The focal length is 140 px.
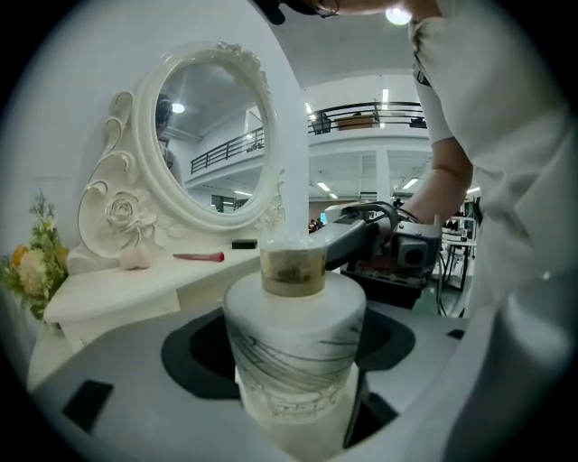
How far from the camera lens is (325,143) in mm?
2582

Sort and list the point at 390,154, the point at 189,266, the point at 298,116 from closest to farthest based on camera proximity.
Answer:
the point at 189,266, the point at 298,116, the point at 390,154

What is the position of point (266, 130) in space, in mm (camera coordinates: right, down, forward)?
(-101, -453, 514)

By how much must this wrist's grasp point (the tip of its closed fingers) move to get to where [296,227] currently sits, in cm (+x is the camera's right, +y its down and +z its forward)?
(3.4, -8.2, 69.8)

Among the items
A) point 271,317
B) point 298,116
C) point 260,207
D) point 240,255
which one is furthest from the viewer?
point 298,116

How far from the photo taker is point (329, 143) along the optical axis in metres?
2.560

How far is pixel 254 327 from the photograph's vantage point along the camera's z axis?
5.8 centimetres

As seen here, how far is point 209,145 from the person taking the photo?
4028mm

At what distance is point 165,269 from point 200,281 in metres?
0.063

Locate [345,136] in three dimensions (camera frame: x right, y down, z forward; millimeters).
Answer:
(1138, -1966, 2325)

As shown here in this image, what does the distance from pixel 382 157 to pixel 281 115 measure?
2.468 m

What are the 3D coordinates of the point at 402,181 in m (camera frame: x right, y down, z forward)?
(3.355, -1.518, 3.230)

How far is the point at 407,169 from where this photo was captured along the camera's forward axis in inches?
101.37

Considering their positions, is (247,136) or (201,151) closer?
(247,136)

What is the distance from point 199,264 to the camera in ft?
0.681

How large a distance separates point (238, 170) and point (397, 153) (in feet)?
12.635

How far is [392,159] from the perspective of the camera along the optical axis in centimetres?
233.4

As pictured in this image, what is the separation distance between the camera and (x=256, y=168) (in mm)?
3237

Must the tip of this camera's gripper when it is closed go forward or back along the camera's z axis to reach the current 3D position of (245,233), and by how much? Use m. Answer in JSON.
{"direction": "forward", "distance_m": 0.311}

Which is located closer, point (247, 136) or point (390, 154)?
point (390, 154)

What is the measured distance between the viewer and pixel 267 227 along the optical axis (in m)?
0.525

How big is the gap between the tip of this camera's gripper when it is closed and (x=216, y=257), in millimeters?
180

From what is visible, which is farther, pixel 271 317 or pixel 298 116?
pixel 298 116

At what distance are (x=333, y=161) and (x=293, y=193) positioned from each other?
286.9 cm

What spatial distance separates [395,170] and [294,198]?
3.632 metres

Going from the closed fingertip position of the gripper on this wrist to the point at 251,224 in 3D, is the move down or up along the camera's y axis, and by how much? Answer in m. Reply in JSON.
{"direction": "up", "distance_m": 0.081}

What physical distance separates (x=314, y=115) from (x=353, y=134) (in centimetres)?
128.8
